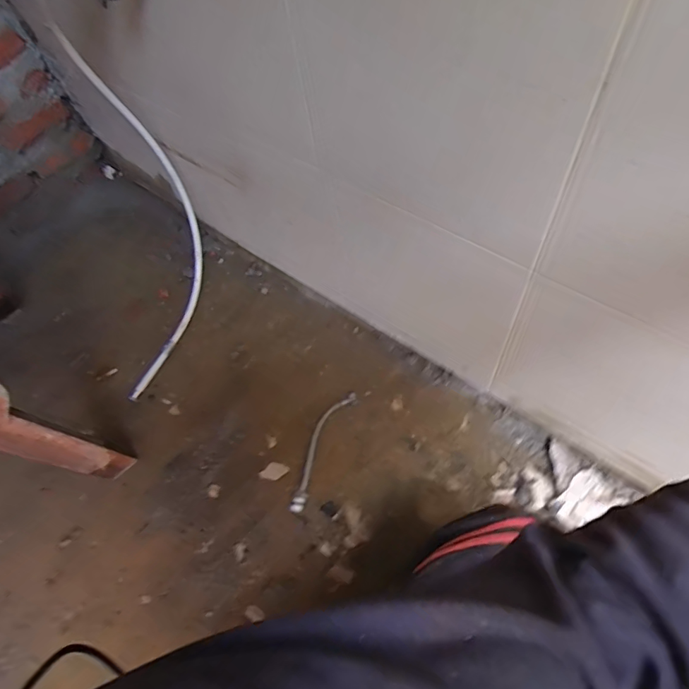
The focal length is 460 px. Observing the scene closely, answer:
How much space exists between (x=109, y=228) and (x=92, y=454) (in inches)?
22.16

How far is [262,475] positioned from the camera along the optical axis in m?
0.84

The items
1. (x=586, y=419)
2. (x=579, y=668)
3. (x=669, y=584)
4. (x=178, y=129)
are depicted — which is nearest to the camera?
(x=579, y=668)

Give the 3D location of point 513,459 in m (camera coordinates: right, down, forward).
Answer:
(0.298, 0.204, 0.813)

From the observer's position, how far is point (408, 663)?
0.17 m

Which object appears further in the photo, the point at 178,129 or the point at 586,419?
the point at 178,129

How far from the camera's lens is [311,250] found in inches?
34.75

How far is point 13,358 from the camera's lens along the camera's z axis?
0.92 m

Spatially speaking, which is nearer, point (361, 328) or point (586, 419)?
point (586, 419)

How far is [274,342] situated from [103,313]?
39.8cm

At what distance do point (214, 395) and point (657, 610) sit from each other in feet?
2.72

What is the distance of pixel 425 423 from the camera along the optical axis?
868 millimetres

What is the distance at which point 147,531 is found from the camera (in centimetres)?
80.7

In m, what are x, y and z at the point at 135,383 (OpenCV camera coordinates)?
(-0.419, 0.078, 0.922)

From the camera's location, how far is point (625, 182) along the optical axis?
38.9 centimetres

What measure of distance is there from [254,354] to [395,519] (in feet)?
1.40

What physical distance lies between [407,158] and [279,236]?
0.987ft

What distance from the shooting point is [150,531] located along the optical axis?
0.81 metres

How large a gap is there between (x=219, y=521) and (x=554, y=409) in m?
0.60

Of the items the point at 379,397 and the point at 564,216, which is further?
the point at 379,397

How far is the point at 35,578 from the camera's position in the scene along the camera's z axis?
0.80 m

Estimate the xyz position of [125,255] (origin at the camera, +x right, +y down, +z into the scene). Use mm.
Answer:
(-514, -209, 1080)

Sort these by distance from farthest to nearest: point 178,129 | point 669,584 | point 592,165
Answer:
point 178,129 > point 592,165 > point 669,584
